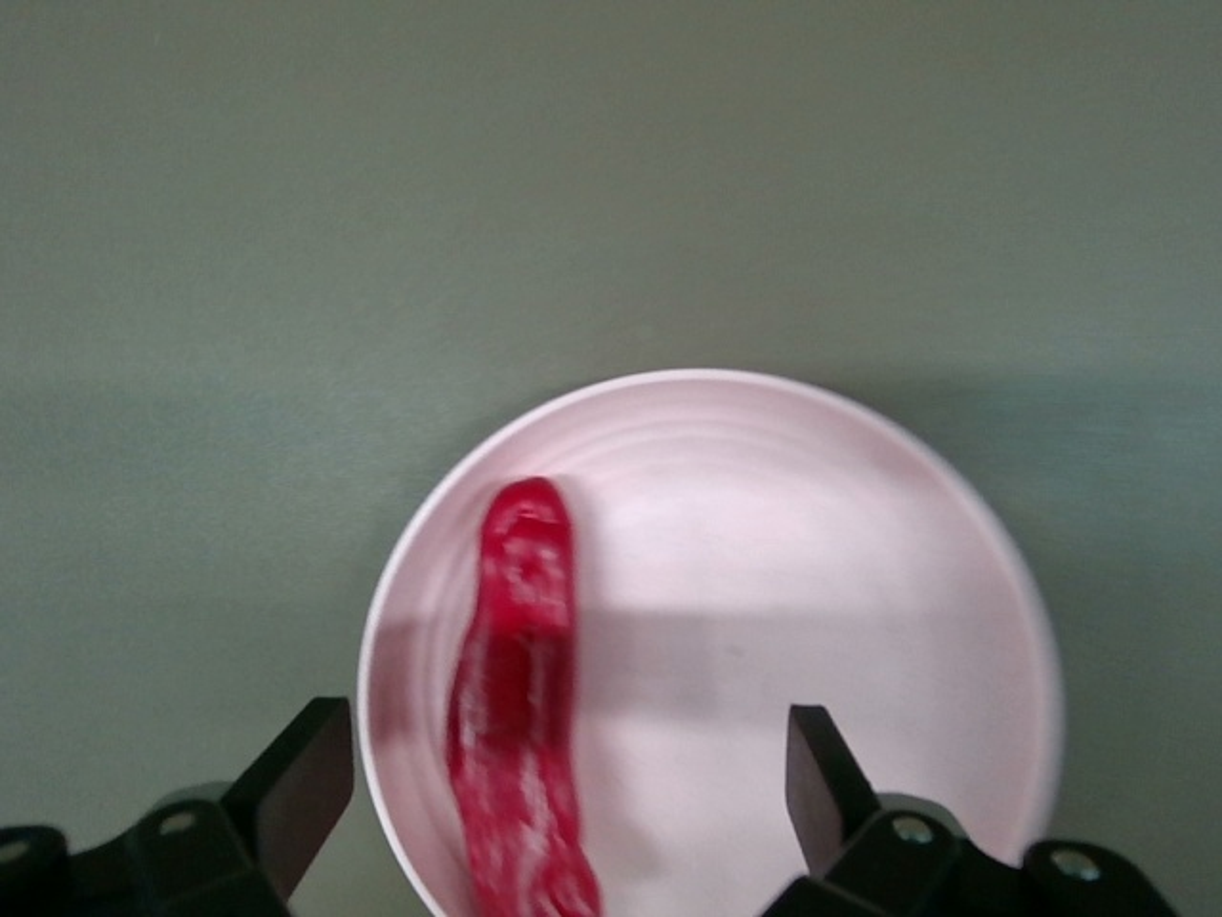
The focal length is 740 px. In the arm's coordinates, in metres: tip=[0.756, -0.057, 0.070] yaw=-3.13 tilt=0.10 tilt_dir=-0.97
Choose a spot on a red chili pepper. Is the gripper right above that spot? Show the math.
Red chili pepper: pixel (510, 698)
Spot straight below the gripper: (597, 662)
Offset right in the image ≈ -0.022 m
Offset up in the image ≈ -0.002 m
Image right, in the arm's axes = (cos(yaw), sin(yaw)) = (cos(-3.13), sin(-3.13)) = (-1.000, -0.012)
Image up, in the arm's axes = (-sin(yaw), cos(yaw)) = (0.012, -1.000)
Move = offset right * image right + offset up * image up = -0.022 * (-1.000, -0.012) + (-0.002) * (0.012, -1.000) = (0.022, 0.002) m
Target = tip + move = (0.756, -0.057) + (0.022, 0.002) = (0.778, -0.055) m
Length of the move = sqrt(0.022^2 + 0.002^2) = 0.022 m
Lined up (within 0.02 m)? 0.022 >= 0.02, so no
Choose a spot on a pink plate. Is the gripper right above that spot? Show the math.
Pink plate: pixel (783, 553)
Spot straight below the gripper: (597, 662)
Offset right in the image ≈ 0.059 m
Offset up in the image ≈ 0.034 m
Image right, in the arm's axes = (cos(yaw), sin(yaw)) = (cos(-3.13), sin(-3.13)) = (-1.000, -0.012)
Image up, in the arm's axes = (-sin(yaw), cos(yaw)) = (0.012, -1.000)
Move = offset right * image right + offset up * image up = 0.059 * (-1.000, -0.012) + 0.034 * (0.012, -1.000) = (-0.059, -0.035) m
Target = tip + move = (0.756, -0.057) + (-0.059, -0.035) = (0.697, -0.092) m
Length of the move = sqrt((-0.059)^2 + (-0.035)^2) = 0.069 m
Lined up (within 0.02 m)? 0.069 >= 0.02, so no
